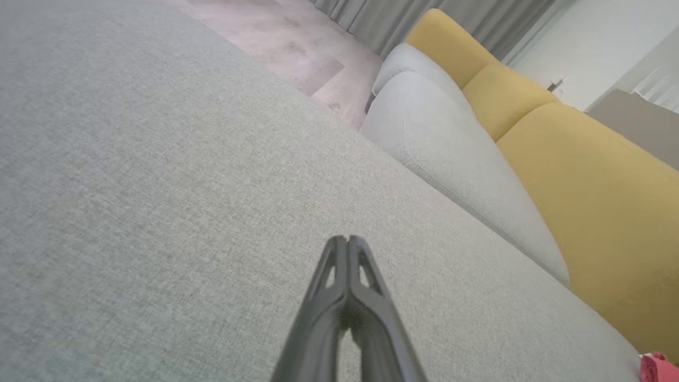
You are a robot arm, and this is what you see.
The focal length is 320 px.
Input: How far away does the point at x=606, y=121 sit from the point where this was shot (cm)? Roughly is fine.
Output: 148
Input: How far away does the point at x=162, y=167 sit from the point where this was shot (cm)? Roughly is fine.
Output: 19
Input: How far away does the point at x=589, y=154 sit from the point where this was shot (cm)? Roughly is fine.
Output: 102
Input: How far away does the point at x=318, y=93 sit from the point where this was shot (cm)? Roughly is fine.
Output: 160
